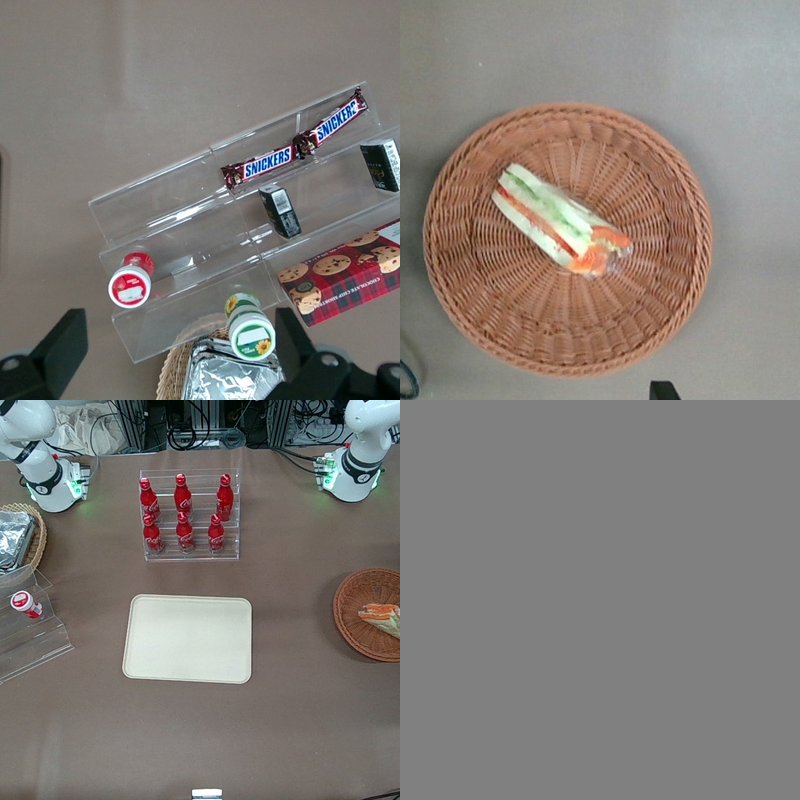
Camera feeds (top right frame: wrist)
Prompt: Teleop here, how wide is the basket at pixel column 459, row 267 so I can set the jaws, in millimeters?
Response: 293

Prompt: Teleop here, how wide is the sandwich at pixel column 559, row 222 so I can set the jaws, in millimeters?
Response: 53

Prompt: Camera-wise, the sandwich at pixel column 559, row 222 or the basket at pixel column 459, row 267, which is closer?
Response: sandwich

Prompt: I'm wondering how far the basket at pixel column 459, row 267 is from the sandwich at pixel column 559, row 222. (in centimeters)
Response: 15.2

